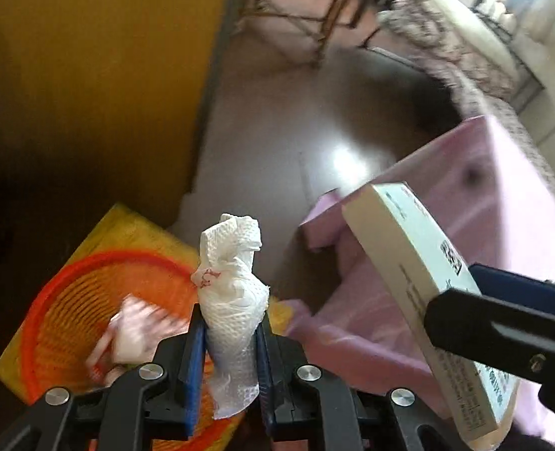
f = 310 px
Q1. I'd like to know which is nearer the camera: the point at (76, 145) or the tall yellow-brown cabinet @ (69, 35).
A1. tall yellow-brown cabinet @ (69, 35)

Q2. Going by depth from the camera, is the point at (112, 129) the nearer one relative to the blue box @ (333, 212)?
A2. not in this picture

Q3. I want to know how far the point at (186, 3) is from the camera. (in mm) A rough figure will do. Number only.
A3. 268

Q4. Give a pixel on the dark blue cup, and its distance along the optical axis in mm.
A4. dark blue cup not visible

